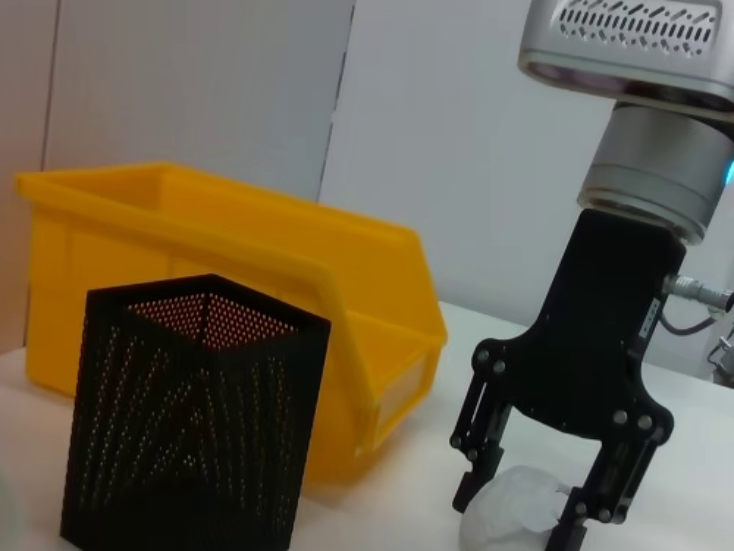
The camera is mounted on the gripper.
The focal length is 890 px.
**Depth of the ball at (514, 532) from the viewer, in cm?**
It's roughly 38.0 cm from the lens.

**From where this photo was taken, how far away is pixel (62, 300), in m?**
I'd say 0.486 m.

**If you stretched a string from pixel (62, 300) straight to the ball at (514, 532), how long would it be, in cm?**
Around 26.9 cm.

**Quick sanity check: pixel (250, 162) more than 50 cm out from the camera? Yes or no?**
yes

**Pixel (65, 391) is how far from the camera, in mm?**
Pixel (65, 391) sits about 504 mm away.

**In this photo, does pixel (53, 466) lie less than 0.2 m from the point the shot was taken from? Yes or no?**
no

